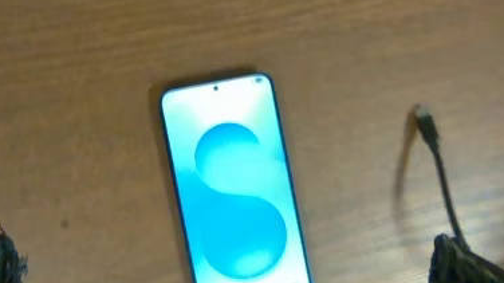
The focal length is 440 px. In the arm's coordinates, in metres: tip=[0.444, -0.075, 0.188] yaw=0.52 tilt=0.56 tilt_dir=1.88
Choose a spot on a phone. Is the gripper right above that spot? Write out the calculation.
Phone: pixel (221, 113)
Where the gripper would land: (192, 188)
Gap right in the picture ≈ 0.018 m
Gap up in the picture ≈ 0.047 m
Picture right, in the arm's axes = (cos(yaw), sin(yaw)) = (cos(0.52), sin(0.52)) = (0.868, 0.497)
Picture up, in the arm's axes = (-sin(yaw), cos(yaw)) = (-0.497, 0.868)
Move = gap right * picture right + gap up * picture up = 0.018 * (0.868, 0.497) + 0.047 * (-0.497, 0.868) = (-0.008, 0.050) m
Target = tip + move = (0.444, -0.075) + (-0.008, 0.050) = (0.436, -0.025) m
Length of the move = sqrt((-0.008)^2 + 0.050^2) = 0.051 m
Lined up (within 0.02 m)? 0.051 >= 0.02, so no
